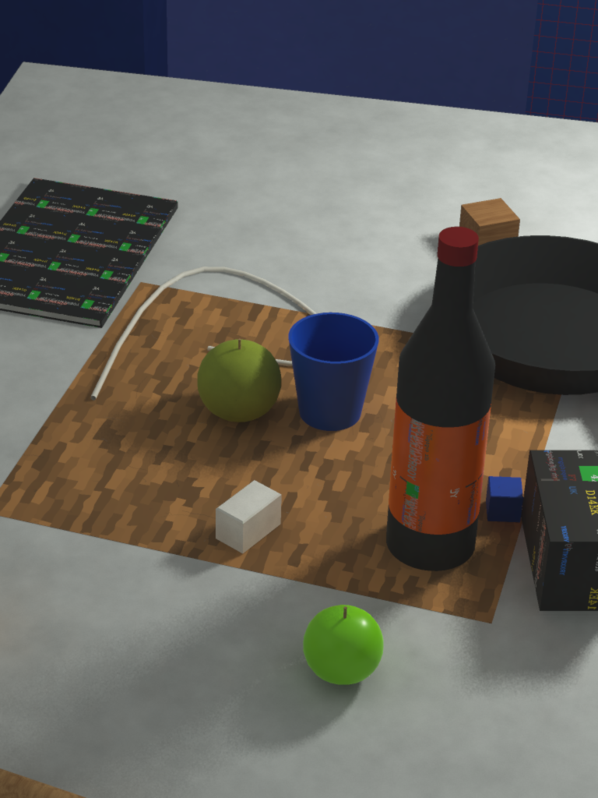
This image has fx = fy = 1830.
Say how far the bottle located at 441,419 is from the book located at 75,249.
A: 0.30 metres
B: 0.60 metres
B
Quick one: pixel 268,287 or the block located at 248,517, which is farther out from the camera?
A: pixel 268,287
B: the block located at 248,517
A
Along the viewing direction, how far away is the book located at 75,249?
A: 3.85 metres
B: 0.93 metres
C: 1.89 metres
C
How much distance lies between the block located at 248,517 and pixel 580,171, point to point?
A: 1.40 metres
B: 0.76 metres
B
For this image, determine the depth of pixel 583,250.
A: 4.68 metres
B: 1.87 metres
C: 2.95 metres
B
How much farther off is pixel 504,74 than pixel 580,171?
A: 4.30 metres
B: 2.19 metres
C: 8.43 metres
B
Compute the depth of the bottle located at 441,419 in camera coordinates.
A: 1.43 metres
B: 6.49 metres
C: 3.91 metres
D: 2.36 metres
A
